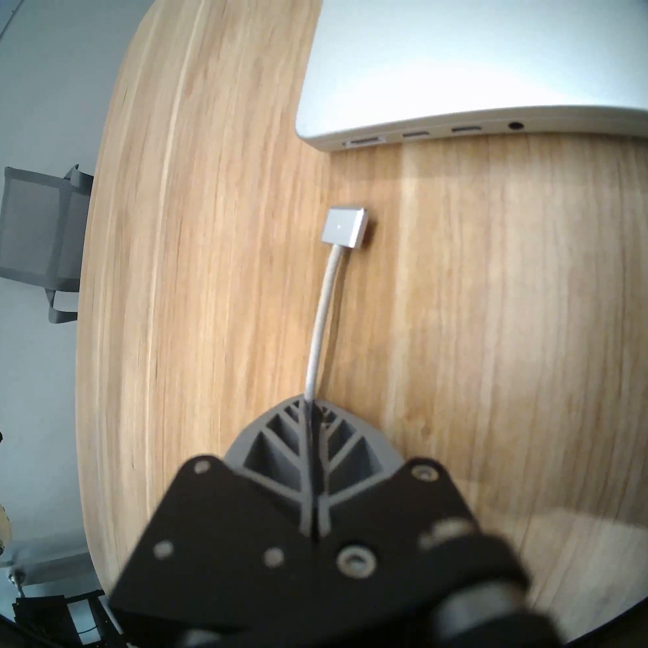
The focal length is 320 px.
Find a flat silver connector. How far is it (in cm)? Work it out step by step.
Location: (346, 226)
Edges: (340, 246), (349, 208)
Apparent size = sqrt((349 - 340)**2 + (246 - 208)**2) = 39 px
Real size ~ 1.3 cm
Distance from the camera = focal length * real size / apparent size = 320 * 1.3 / 39 = 10.7 cm
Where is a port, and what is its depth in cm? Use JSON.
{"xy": [364, 141], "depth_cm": 10.1}
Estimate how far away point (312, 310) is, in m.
0.123
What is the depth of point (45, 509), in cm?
135.3
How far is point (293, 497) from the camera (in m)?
0.069
